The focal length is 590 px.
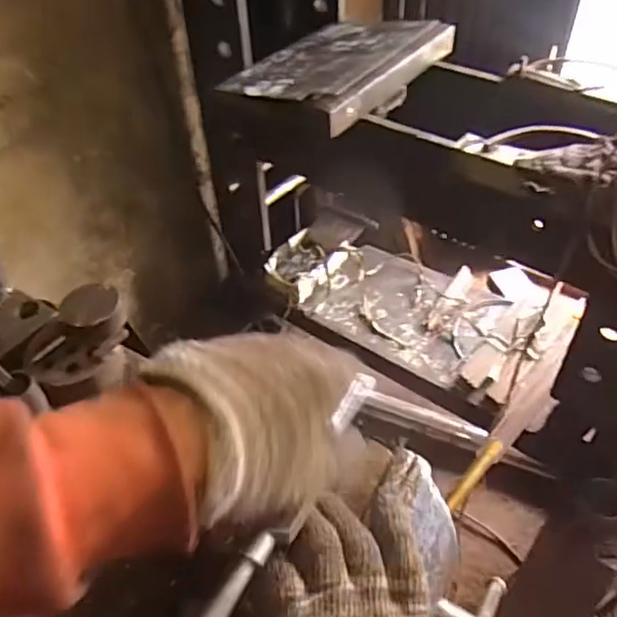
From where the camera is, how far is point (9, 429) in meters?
0.231

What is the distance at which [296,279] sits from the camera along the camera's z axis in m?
1.443

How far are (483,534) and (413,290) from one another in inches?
23.39

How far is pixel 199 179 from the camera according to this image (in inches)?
59.48

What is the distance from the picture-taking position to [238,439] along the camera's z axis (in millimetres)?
261

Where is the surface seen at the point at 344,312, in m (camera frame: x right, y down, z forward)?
(0.087, 0.009, 1.410)

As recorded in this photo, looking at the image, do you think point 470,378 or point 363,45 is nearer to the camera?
point 363,45

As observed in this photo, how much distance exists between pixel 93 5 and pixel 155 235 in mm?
562

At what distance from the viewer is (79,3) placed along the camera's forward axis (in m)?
1.036

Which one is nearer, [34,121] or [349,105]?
[349,105]

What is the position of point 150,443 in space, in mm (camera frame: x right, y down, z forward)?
(-67, 57, 248)

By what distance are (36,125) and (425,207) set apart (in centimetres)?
112.9

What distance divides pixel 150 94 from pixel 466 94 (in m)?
0.679

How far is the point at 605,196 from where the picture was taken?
790mm

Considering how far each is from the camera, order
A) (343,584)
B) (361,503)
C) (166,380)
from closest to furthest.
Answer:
1. (166,380)
2. (343,584)
3. (361,503)

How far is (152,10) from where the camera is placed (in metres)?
1.190

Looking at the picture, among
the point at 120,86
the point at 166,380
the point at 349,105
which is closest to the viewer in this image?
the point at 166,380

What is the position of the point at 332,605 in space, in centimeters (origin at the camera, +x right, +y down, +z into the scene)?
(1.3, 16.1, 31.9)

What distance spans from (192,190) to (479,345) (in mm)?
809

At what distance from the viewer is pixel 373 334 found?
54.33 inches

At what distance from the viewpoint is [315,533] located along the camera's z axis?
34.2 cm

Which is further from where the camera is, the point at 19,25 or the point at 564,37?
the point at 564,37

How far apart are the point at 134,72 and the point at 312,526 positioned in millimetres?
1161
